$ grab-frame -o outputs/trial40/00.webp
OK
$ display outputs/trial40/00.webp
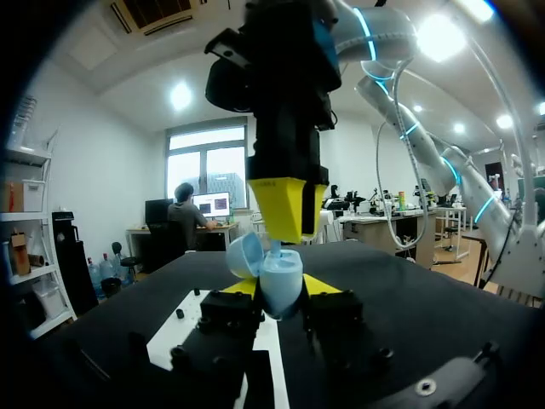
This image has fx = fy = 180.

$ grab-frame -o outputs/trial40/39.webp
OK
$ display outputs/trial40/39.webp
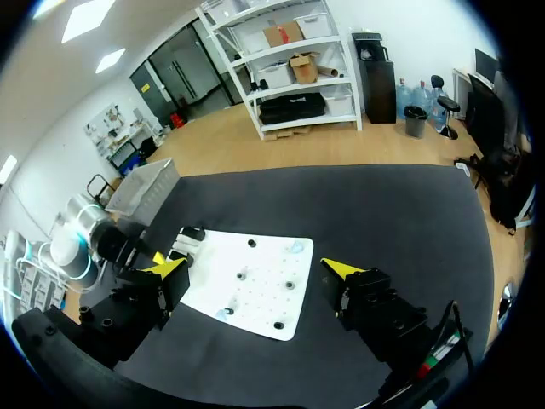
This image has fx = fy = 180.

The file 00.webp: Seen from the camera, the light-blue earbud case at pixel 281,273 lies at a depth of 0.09 m.
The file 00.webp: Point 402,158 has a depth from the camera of 2.84 m.
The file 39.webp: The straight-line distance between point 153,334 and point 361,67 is 2.38 m.
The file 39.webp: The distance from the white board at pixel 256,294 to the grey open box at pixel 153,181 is 0.44 m.
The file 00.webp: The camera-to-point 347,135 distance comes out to 2.75 m.
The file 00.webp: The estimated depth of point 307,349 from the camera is 0.15 m.
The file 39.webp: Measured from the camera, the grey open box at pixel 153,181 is 0.48 m away.
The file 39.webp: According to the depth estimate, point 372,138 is 1.44 m from the camera.
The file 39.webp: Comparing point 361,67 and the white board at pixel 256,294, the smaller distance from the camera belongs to the white board at pixel 256,294.
